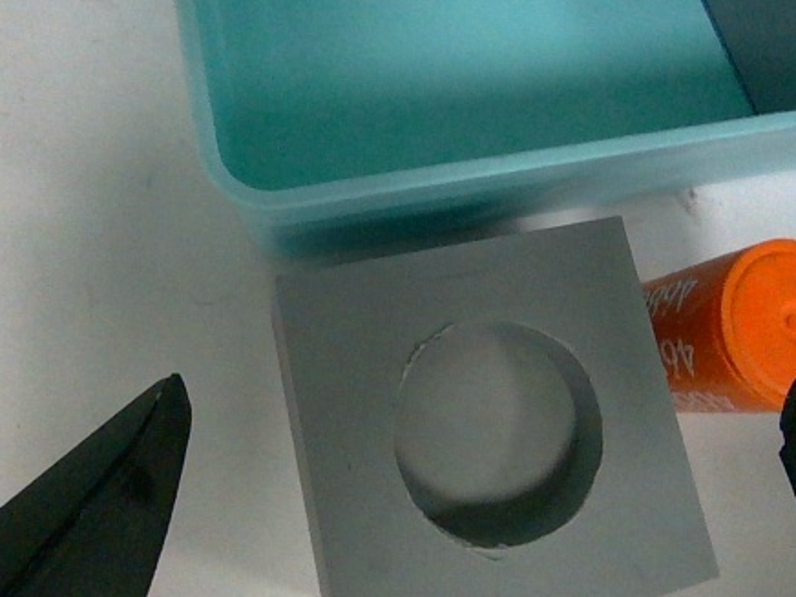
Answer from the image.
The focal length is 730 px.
<question>Give the lateral move that would center the gripper on the cylinder.</question>
<answer>right 8.2 cm</answer>
<question>Tell me the sideways distance I'd have to cover to line up with the round-recess cube.</question>
<answer>right 1.2 cm</answer>
<question>Measure how far the box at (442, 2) is from the gripper's fingertips.</question>
<answer>20.7 cm</answer>
<question>From the wrist camera's point of view, how high or low is the round-recess cube relative to the gripper's aim?</question>
<answer>down 5.6 cm</answer>
